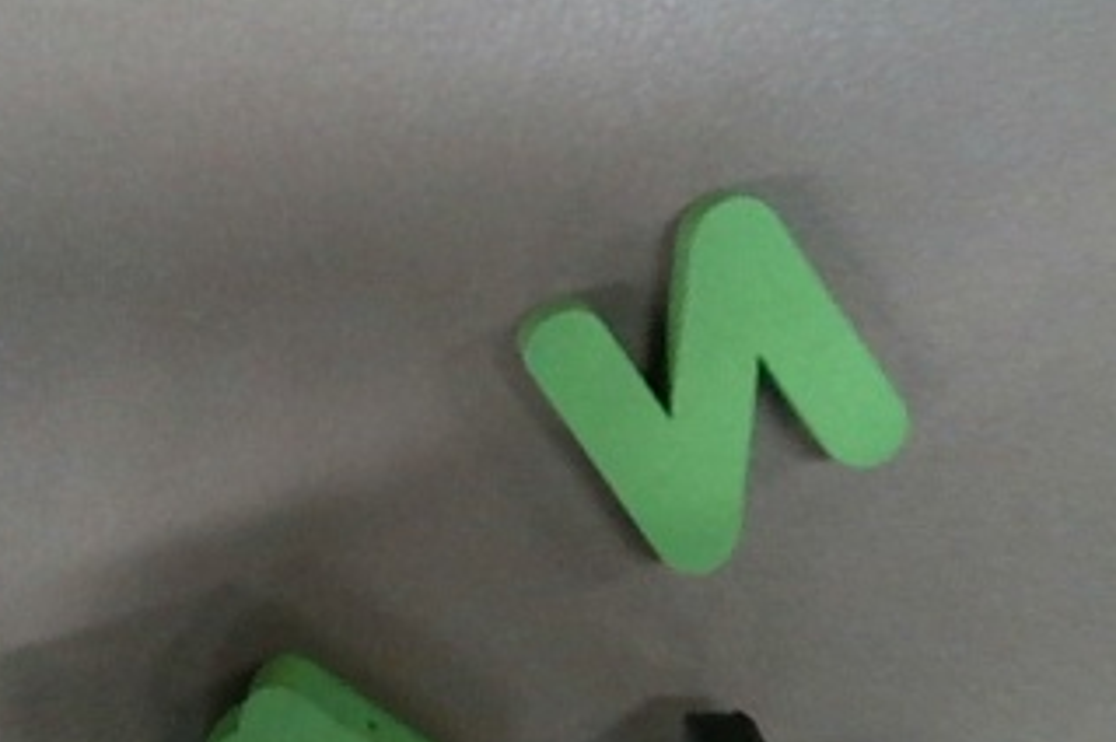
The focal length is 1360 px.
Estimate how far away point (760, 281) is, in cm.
13.7
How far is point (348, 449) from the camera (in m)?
0.149
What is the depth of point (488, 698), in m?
0.152
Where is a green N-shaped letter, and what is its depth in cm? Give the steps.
Pixel: (757, 316)
Edge pixels: (596, 465), (835, 300)
Size in pixels = √((835 - 596)² + (465 - 300)²) = 290 px
Actual size ≈ 3.0 cm
Depth = focal length · actual size / size in pixels = 1360 · 3.0 / 290 = 14.1 cm
